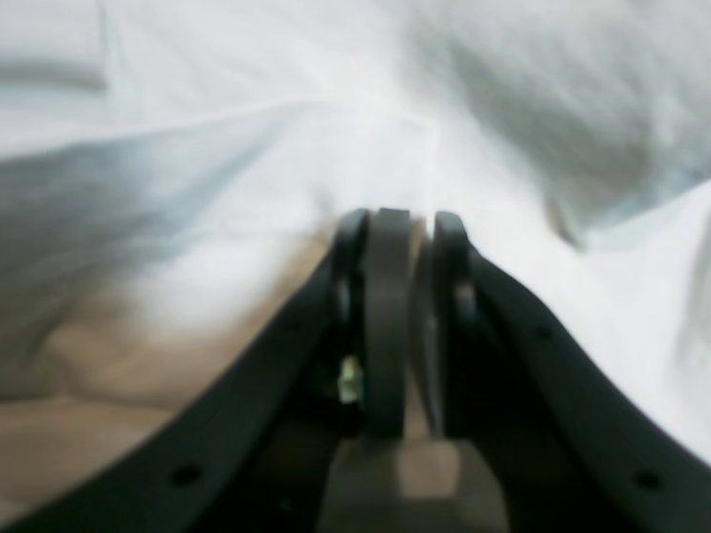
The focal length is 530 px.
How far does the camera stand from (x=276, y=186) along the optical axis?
0.119 m

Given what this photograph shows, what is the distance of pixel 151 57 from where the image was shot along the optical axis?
4.78 inches

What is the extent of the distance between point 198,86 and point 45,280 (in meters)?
0.052

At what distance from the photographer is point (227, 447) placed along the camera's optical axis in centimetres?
6.3

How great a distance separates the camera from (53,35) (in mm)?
116

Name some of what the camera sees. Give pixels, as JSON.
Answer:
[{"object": "T-shirt", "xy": [183, 138]}]

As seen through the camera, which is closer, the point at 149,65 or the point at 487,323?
the point at 487,323

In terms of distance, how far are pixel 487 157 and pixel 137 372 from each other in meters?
0.090

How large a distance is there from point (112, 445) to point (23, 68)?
79 mm

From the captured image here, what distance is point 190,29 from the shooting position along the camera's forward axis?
12.2 centimetres

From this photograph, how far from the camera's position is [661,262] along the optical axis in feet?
0.401

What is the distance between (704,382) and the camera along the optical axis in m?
0.118

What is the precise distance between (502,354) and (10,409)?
0.333 feet

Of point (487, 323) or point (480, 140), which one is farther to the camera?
point (480, 140)

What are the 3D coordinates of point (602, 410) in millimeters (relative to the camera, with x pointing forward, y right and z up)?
(63, 31, -18)

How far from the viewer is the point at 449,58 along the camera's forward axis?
120 mm

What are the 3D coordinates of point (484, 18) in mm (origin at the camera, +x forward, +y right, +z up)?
(116, 29, 55)
